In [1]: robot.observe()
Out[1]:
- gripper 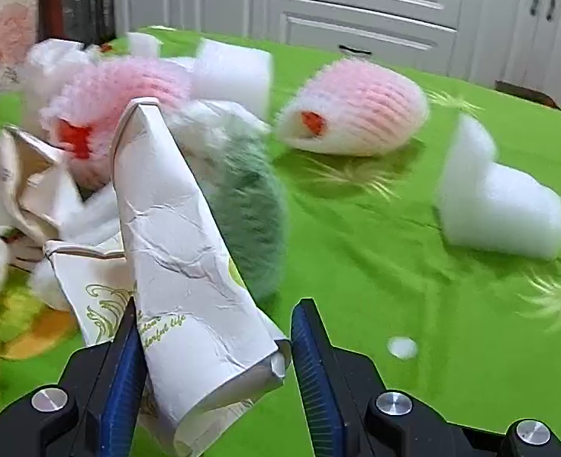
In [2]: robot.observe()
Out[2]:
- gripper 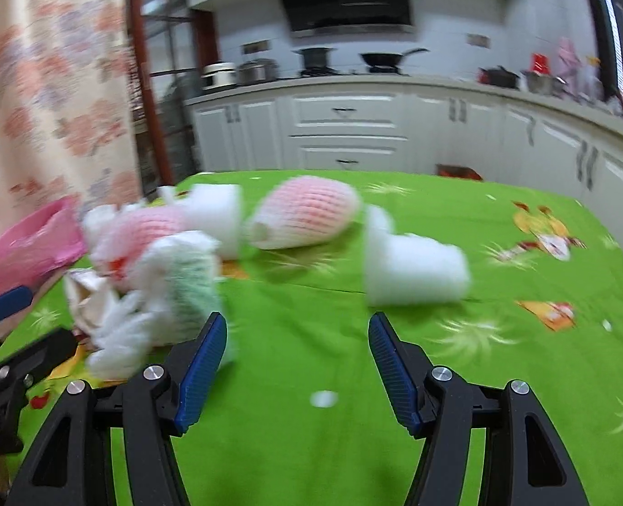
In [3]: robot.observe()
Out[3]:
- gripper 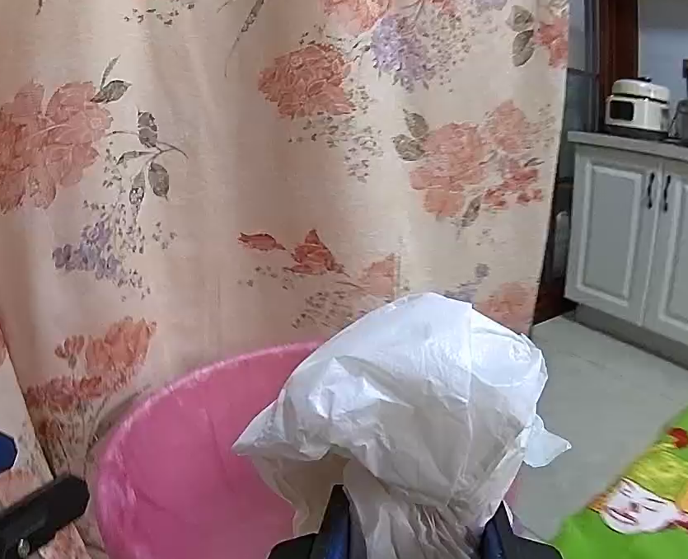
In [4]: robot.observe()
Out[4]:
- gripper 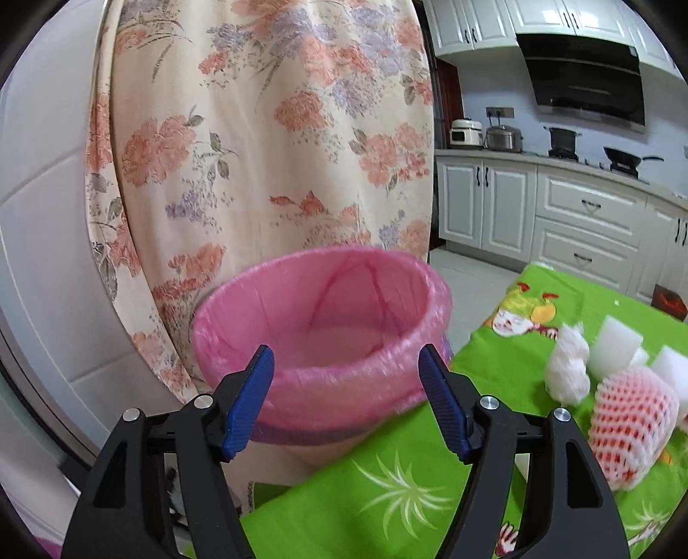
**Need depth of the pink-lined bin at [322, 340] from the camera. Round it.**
40 centimetres.

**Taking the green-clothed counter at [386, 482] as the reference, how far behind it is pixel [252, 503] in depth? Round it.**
8 centimetres.

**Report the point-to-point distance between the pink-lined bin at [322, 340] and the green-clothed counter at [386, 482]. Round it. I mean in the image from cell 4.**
27 centimetres.

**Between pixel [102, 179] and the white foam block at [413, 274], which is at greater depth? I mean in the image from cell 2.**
Pixel [102, 179].

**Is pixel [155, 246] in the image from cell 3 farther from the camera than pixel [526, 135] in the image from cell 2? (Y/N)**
N.

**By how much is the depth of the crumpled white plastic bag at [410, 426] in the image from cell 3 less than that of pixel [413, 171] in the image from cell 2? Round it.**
148 centimetres.

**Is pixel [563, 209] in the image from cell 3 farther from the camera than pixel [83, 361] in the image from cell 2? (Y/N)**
Y.

